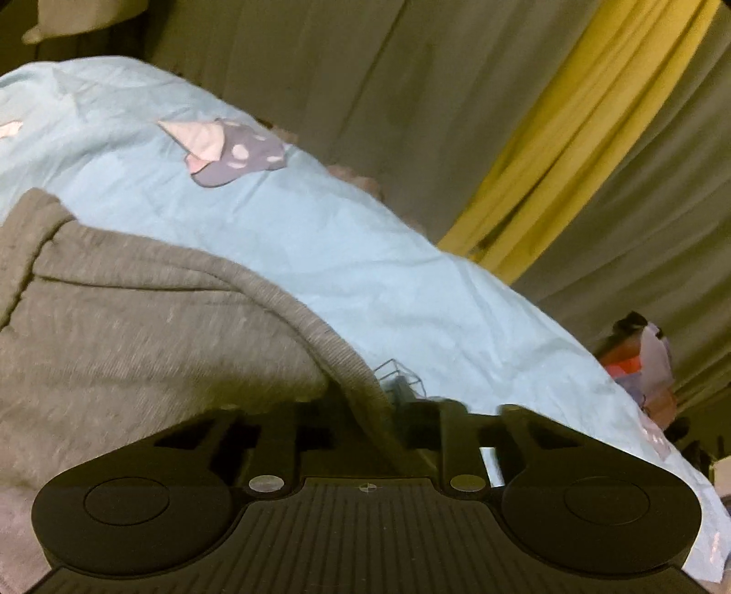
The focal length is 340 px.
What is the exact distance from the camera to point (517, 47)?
0.567 meters

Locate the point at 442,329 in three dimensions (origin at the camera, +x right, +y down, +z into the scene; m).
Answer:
(0.045, 0.016, 0.203)

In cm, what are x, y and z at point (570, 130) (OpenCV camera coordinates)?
(47.3, -40.3, 62.1)

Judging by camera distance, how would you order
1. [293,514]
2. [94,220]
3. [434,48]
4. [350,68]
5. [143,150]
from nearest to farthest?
1. [293,514]
2. [94,220]
3. [143,150]
4. [434,48]
5. [350,68]

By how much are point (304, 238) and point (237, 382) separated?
98mm

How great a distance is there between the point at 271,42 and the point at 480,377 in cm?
109.9

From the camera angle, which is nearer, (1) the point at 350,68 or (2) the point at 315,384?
(2) the point at 315,384

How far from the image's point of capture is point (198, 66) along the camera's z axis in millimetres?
917

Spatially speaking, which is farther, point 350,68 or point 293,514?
point 350,68

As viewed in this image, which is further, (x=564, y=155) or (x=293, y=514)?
(x=564, y=155)

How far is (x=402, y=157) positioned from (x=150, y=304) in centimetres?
90.1

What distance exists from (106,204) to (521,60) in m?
0.839

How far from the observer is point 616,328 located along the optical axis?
92.3 cm

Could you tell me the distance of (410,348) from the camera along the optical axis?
186mm

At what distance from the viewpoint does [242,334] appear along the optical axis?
146 mm

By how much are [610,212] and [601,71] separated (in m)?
0.397

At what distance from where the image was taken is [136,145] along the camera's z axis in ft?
0.573

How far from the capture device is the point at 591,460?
5.9 centimetres

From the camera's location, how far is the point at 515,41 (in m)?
0.560

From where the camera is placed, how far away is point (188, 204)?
0.574 ft

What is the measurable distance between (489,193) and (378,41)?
0.506m

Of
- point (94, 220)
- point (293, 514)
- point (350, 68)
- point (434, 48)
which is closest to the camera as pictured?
point (293, 514)

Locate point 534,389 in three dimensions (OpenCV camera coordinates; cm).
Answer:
(11.4, 6.0, 21.1)
